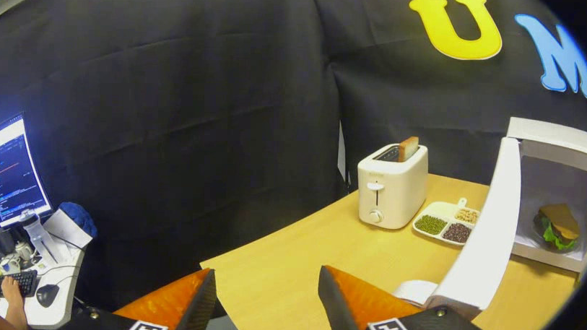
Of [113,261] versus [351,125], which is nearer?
[113,261]

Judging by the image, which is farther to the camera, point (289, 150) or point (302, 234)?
point (289, 150)

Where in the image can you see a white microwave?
(558, 145)

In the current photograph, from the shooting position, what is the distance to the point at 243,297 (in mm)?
347

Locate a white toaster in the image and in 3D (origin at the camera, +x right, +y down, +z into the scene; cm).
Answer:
(391, 187), at (20.0, 4.9, 44.8)

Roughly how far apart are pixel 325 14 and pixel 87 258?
1.573 m

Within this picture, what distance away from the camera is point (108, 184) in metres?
0.591

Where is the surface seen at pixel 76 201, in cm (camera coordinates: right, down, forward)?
(-72.5, 12.6, 53.4)

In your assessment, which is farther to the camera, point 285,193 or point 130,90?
point 285,193

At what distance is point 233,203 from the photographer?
823 mm

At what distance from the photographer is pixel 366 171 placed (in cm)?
48.0

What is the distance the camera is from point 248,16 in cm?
72.3

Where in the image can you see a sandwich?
(556, 226)

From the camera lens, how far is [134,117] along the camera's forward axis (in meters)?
0.604

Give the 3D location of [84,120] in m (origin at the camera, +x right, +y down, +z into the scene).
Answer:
(-0.647, -0.180, 0.512)

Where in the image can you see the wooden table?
(290,270)

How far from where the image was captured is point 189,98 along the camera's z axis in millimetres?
686

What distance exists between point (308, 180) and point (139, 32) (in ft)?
3.007

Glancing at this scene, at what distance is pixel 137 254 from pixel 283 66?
979 mm

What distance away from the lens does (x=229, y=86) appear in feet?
2.448

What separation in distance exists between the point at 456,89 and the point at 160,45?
3.227 ft
